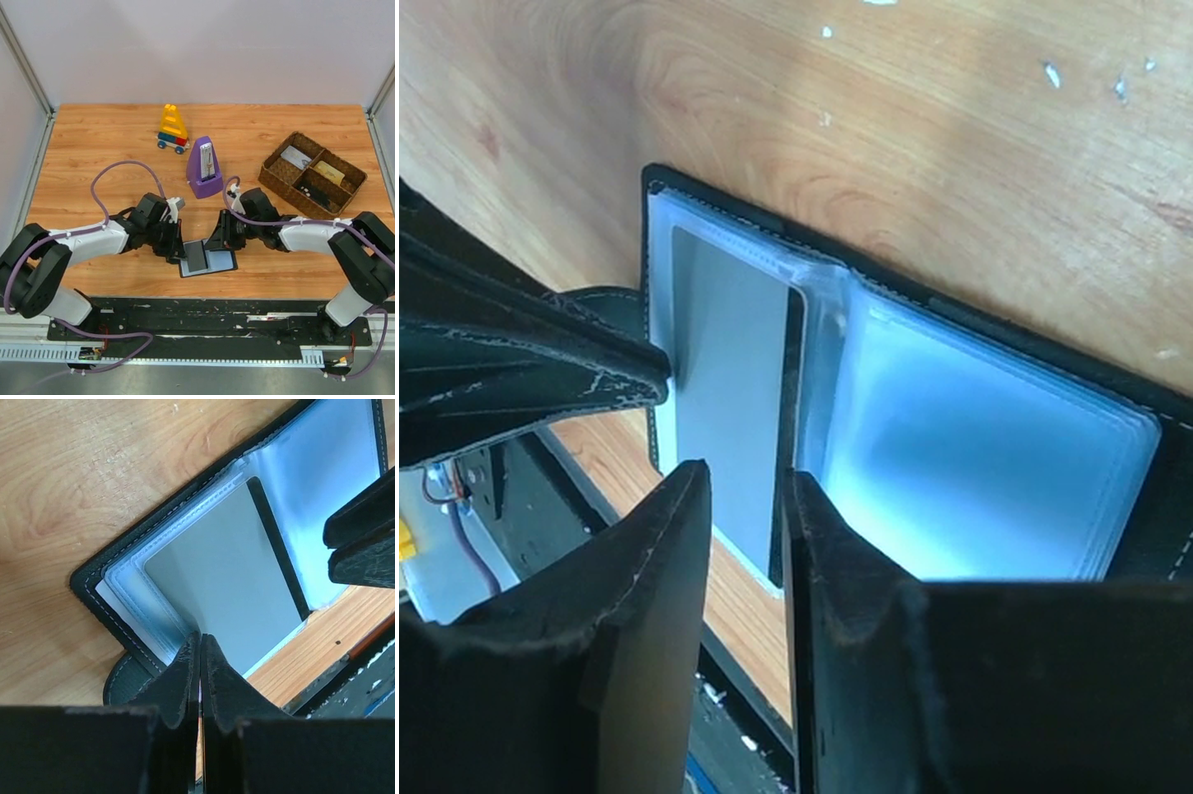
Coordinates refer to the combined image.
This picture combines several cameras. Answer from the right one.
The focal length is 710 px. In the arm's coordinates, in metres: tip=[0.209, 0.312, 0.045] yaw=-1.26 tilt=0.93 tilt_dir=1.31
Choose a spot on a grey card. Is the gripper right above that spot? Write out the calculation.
Grey card: at (732, 381)
Going straight down, the gripper lands at: (817, 446)
Offset right in the picture ≈ -0.030 m
Offset up in the picture ≈ 0.007 m
Picture right, in the arm's axes = (cos(yaw), sin(yaw)) = (cos(-1.26), sin(-1.26)) = (0.306, -0.952)
Picture up, in the arm's axes = (-sin(yaw), cos(yaw)) = (0.952, 0.306)
Move = offset right · picture right + offset up · picture up = -0.030 · (0.306, -0.952) + 0.007 · (0.952, 0.306) = (-0.003, 0.031) m
Target = tip + move = (0.209, 0.312) + (-0.003, 0.031) = (0.206, 0.343) m
Distance to move = √((-0.003)² + 0.031²) = 0.031 m
Lined up (within 0.02 m)? 0.031 ≥ 0.02, so no
